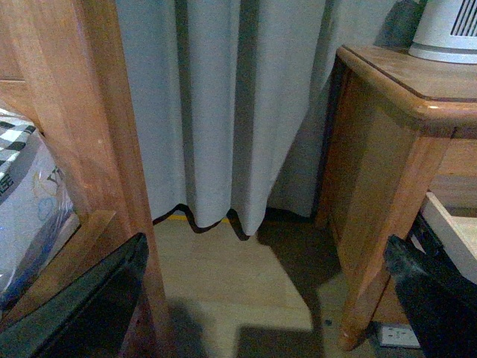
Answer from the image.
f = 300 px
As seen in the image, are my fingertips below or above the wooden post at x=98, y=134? In the image, the fingertips are below the wooden post at x=98, y=134.
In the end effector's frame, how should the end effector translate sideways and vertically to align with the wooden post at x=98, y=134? It's 5.6 inches left and 1.2 inches down.
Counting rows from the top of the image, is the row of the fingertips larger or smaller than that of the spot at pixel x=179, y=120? The row number is larger for the fingertips.
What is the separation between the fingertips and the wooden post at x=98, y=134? The wooden post at x=98, y=134 is 9.4 inches away.
